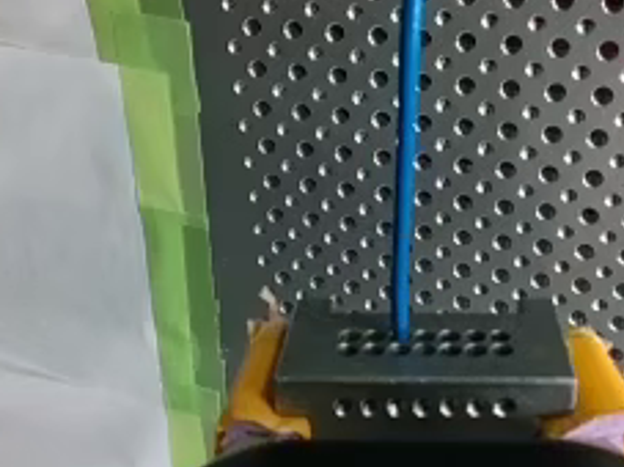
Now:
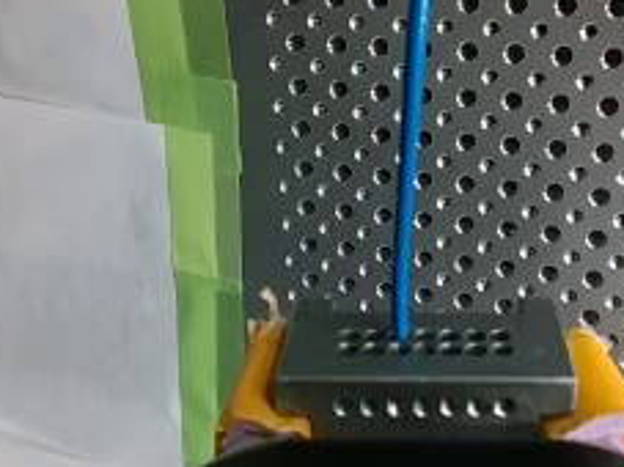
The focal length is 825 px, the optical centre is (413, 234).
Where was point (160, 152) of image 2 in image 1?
[116, 91]
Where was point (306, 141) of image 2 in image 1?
[263, 81]
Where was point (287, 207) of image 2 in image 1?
[247, 145]
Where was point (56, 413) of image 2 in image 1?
[34, 339]
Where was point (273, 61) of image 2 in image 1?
[225, 1]
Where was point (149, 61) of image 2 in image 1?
[98, 1]
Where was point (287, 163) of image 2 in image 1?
[245, 102]
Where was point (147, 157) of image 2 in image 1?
[103, 97]
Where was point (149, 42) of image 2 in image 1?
out of view
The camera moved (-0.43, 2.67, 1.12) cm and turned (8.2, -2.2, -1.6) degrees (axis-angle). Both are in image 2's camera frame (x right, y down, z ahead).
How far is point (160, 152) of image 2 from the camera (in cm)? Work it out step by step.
Match in image 1: (116, 91)
Lens distortion: small
Without the rotation = (116, 91) rotated by (-8.2, 2.2, 1.6) degrees = (158, 204)
Shift in y = 204 − 152 = 52 px
Pixels from centre = 204 − 234 = -30 px
Depth = (focal length × move down − pixels from centre × move ahead) ÷ shift = (825 × 2.67 − (-30) × 1.12) ÷ 52 = (2202.75 − (-33.6)) ÷ 52 = 2236.35 ÷ 52 = 43.0 cm
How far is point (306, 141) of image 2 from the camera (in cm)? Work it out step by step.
Match in image 1: (263, 81)
Lens distortion: small
Without the rotation = (263, 81) rotated by (-8.2, 2.2, 1.6) degrees = (300, 198)
Shift in y = 198 − 141 = 57 px
Pixels from centre = 198 − 234 = -36 px
Depth = (focal length × move down − pixels from centre × move ahead) ÷ shift = (825 × 2.67 − (-36) × 1.12) ÷ 57 = (2202.75 − (-40.32)) ÷ 57 = 2243.07 ÷ 57 = 39.4 cm
